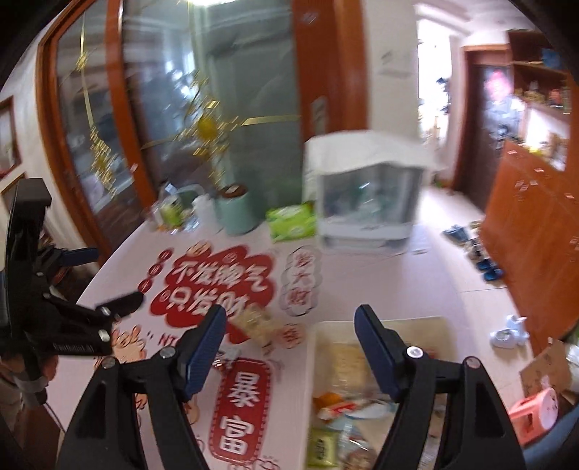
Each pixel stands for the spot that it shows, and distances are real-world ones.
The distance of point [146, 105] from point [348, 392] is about 0.929 metres.
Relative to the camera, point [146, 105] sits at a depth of 0.508 metres.
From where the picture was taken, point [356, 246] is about 0.533 metres away.
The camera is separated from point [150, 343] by 0.379 metres.
